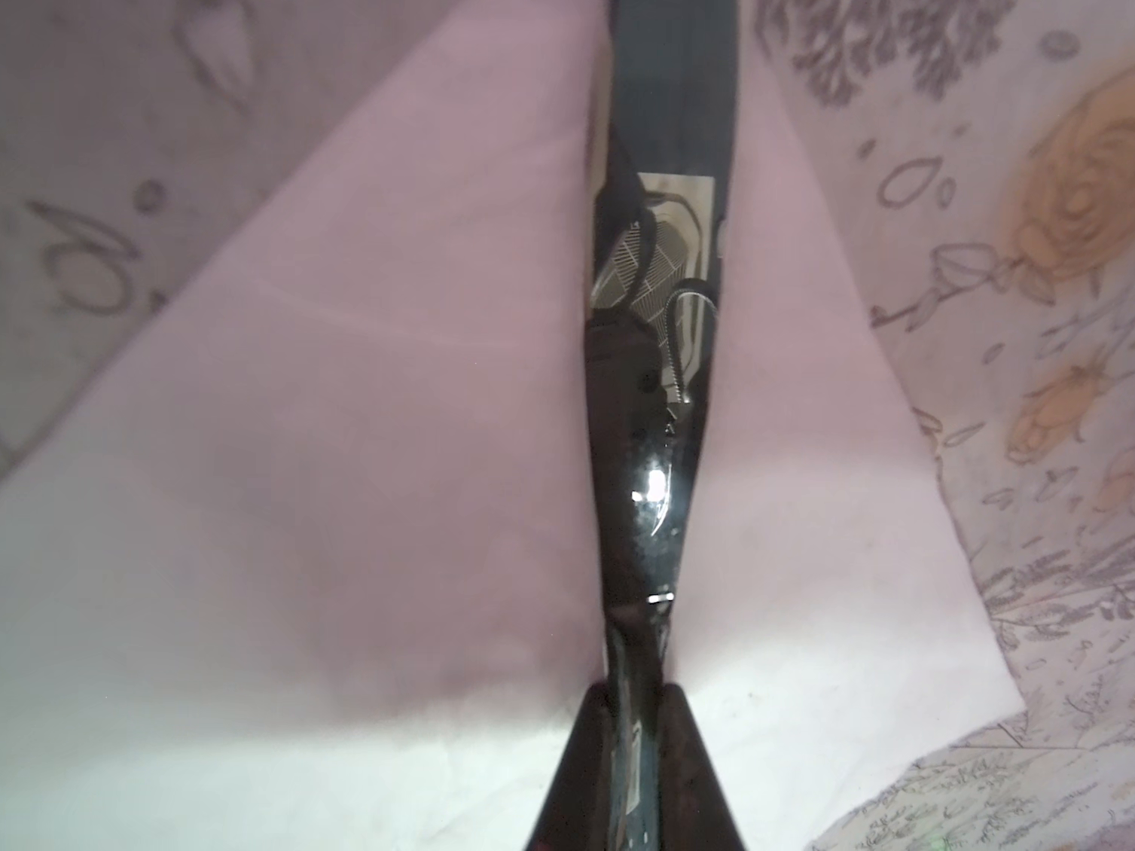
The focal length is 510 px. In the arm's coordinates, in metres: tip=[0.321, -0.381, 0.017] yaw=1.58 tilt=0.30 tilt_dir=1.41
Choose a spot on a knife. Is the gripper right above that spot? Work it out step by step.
Knife: pixel (629, 751)
Where the gripper would land: (625, 692)
Gap right in the image ≈ -0.001 m
Gap up in the image ≈ -0.005 m
Image right, in the arm's axes = (cos(yaw), sin(yaw)) = (cos(1.58), sin(1.58)) = (-0.009, 1.000)
Image up, in the arm's axes = (-sin(yaw), cos(yaw)) = (-1.000, -0.009)
Move = gap right × image right + gap up × image up = -0.001 × (-0.009, 1.000) + (-0.005) × (-1.000, -0.009) = (0.005, -0.001) m
Goal = tip + move = (0.321, -0.381) + (0.005, -0.001) = (0.326, -0.382) m
Length of the move = √(0.005² + (-0.001)²) = 0.005 m
Lined up (within 0.02 m)? 0.005 < 0.02, so yes
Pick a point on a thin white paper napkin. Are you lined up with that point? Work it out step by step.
Thin white paper napkin: pixel (267, 617)
Where the gripper would land: (625, 692)
Gap right in the image ≈ -0.049 m
Gap up in the image ≈ 0.035 m
Image right, in the arm's axes = (cos(yaw), sin(yaw)) = (cos(1.58), sin(1.58)) = (-0.009, 1.000)
Image up, in the arm's axes = (-sin(yaw), cos(yaw)) = (-1.000, -0.009)
Move = gap right × image right + gap up × image up = -0.049 × (-0.009, 1.000) + 0.035 × (-1.000, -0.009) = (-0.035, -0.049) m
Goal = tip + move = (0.321, -0.381) + (-0.035, -0.049) = (0.286, -0.430) m
Length of the move = √((-0.035)² + (-0.049)²) = 0.060 m
Lined up (within 0.02 m)? 0.060 ≥ 0.02, so no
